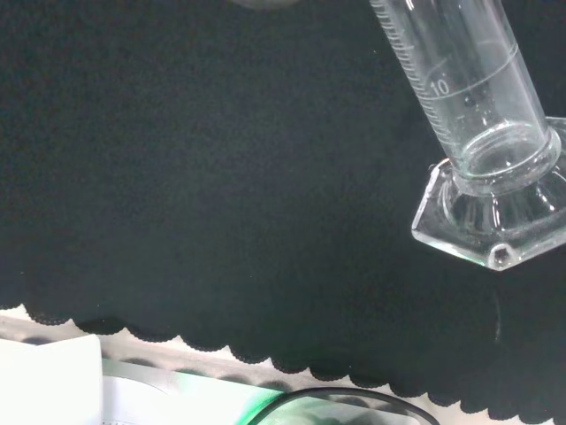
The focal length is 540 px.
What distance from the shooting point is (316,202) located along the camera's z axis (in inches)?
13.64

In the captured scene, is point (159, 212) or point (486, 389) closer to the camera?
point (159, 212)

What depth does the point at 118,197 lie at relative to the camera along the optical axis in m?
0.330

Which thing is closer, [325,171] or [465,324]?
[325,171]

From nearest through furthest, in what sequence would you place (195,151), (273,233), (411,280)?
1. (195,151)
2. (273,233)
3. (411,280)

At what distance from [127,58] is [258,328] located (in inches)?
8.25

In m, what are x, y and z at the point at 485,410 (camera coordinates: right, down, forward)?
(0.174, 0.172, 0.475)

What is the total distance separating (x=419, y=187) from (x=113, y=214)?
0.636 ft

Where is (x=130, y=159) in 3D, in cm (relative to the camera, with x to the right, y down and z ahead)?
(-9.1, -3.1, 31.8)

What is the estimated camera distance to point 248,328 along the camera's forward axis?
396 mm

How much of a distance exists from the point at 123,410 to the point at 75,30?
258 mm

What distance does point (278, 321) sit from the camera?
15.58 inches

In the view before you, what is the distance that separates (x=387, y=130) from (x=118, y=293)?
207mm

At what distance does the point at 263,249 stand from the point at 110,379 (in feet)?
0.478

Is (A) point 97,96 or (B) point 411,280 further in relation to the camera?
(B) point 411,280

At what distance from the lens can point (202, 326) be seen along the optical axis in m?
0.390

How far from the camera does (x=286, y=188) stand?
1.110 ft

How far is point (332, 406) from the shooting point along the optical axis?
0.440 metres

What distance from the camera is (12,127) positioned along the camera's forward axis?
0.300 meters

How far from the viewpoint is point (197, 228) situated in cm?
34.7

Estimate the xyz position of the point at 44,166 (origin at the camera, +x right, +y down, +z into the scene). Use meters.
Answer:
(-0.139, -0.027, 0.314)

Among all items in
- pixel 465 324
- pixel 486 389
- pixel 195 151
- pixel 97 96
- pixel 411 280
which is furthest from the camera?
pixel 486 389

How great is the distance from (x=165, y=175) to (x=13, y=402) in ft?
0.622
